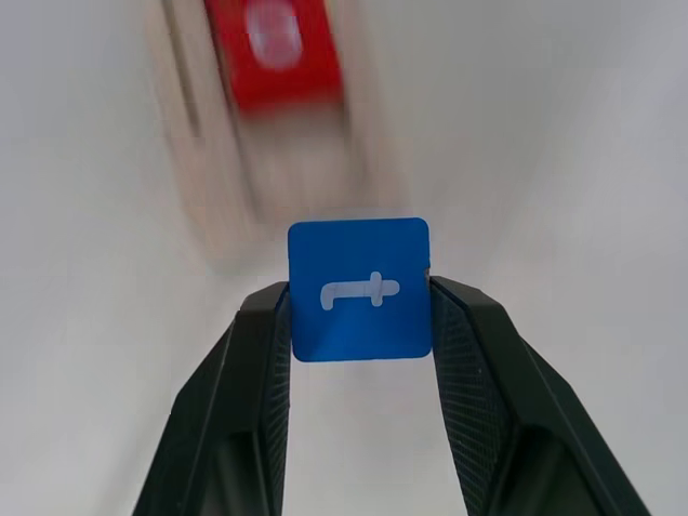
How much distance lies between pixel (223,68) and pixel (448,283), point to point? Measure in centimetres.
9.0 centimetres
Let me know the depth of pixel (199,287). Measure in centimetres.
12.9 centimetres
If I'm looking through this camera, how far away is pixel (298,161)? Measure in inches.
5.1 inches
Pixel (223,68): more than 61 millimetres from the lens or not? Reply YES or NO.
YES
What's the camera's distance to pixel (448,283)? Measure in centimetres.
9.3 centimetres
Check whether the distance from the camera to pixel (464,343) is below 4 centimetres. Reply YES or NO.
NO
